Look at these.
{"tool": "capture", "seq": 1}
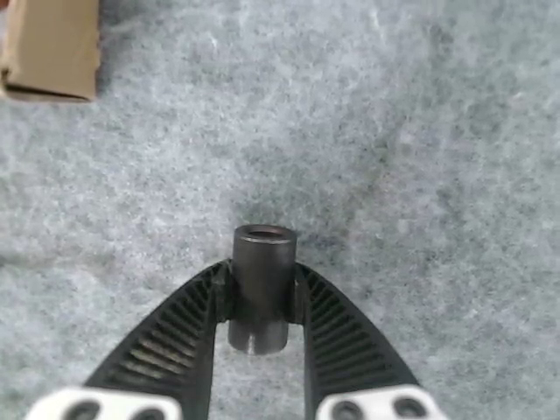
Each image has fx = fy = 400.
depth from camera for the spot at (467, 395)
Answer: 14.0 cm.
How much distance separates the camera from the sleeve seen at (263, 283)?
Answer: 11.2 cm.
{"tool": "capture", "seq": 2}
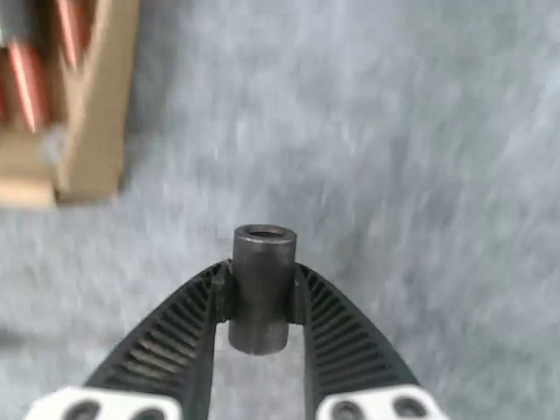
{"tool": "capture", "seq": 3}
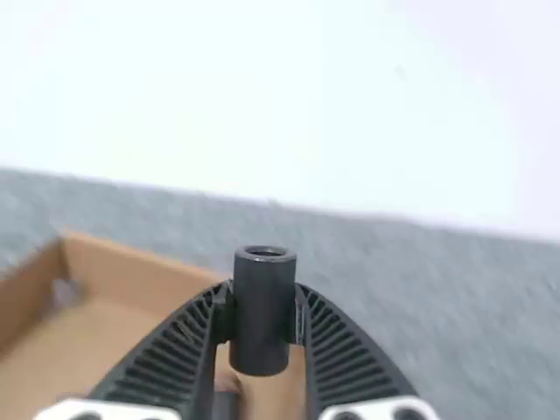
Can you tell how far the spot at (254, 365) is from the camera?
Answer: 11.6 cm.
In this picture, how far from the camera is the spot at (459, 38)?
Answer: 30.6 cm.
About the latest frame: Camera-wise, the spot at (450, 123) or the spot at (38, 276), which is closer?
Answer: The spot at (38, 276).
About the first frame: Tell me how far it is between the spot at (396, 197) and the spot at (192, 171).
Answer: 6.6 cm.
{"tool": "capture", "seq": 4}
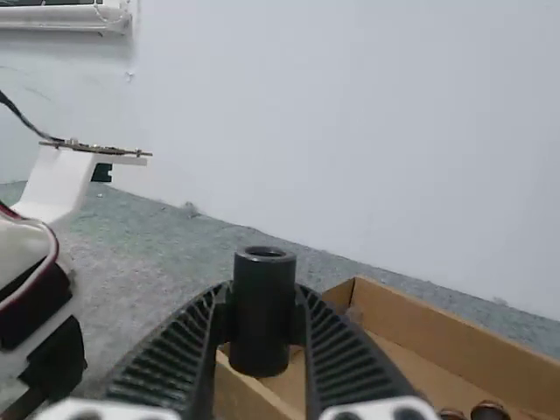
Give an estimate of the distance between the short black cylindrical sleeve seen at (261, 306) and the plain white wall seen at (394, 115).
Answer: 37.4 cm.
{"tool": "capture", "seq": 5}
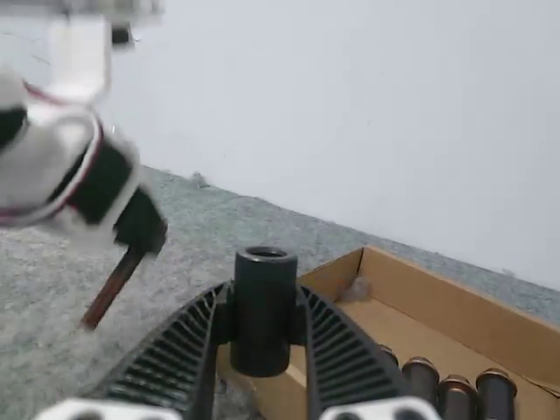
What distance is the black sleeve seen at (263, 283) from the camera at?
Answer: 11.1 cm.
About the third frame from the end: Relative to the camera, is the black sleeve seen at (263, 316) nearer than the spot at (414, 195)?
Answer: Yep.
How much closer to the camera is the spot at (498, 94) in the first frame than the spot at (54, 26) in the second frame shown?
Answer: 3.3 cm.
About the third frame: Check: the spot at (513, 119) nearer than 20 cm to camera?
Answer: Nope.
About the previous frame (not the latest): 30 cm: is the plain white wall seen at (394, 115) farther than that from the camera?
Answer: Yep.
